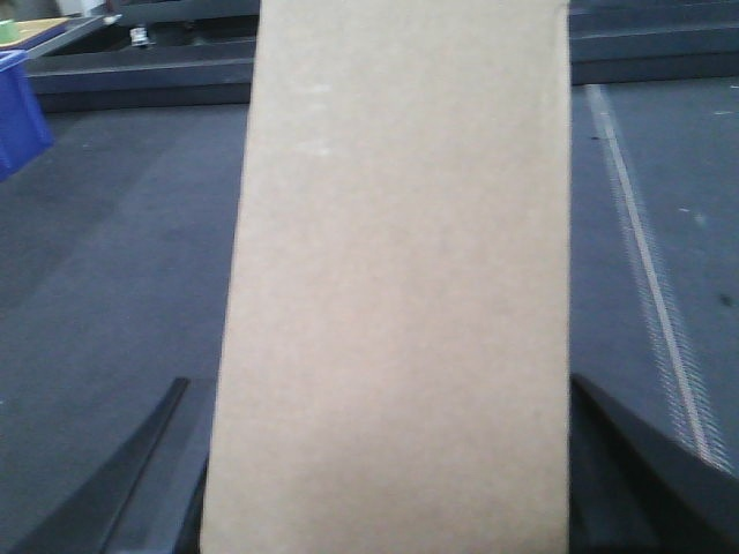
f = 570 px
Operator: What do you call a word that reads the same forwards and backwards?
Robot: A palindrome
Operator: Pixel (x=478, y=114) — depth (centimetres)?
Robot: 8.7 centimetres
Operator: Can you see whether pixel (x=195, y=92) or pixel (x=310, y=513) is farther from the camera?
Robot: pixel (x=195, y=92)
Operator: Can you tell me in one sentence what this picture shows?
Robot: A plain light brown object, like a cardboard box, is held close to the camera between two dark gripper fingers, above a dark grey surface with a pale line on the right and part of something blue on the left.
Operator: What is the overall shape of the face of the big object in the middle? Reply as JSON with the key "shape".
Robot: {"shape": "rectangular"}
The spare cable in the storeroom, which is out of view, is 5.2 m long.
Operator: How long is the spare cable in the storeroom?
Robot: 5.2 m
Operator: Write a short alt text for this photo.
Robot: Plain brown object held in a gripper
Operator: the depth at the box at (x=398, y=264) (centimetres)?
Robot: 8.5 centimetres
